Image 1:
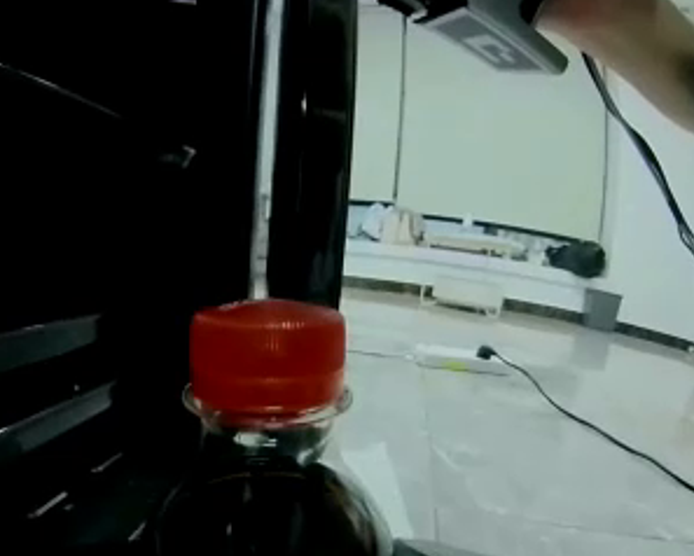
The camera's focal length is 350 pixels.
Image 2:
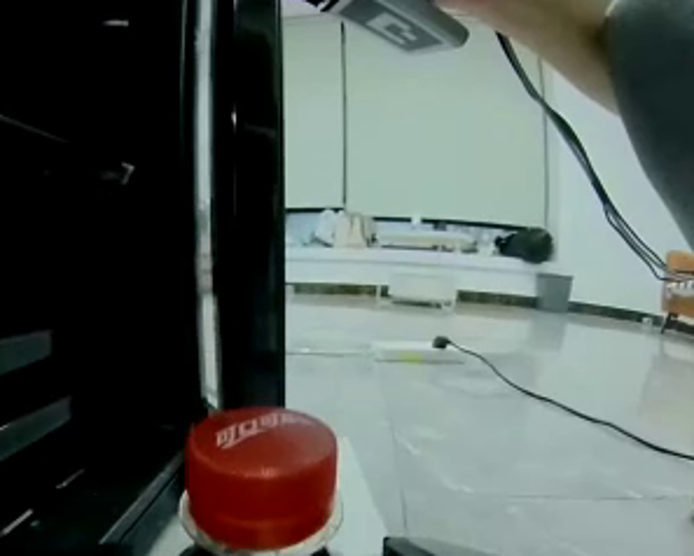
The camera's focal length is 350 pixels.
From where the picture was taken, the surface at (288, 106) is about 10.5 feet away.
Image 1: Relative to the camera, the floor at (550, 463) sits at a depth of 1.3 feet.
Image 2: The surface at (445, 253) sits 9.6 feet from the camera.
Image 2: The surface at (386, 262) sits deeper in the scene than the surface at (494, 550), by 9.0 feet.
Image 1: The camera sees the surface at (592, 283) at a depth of 8.8 feet.
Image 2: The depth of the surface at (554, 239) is 9.9 feet.
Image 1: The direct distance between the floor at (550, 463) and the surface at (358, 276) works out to 8.6 feet.
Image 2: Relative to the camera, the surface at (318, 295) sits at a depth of 9.2 feet.
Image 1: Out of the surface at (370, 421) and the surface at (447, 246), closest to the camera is the surface at (370, 421).
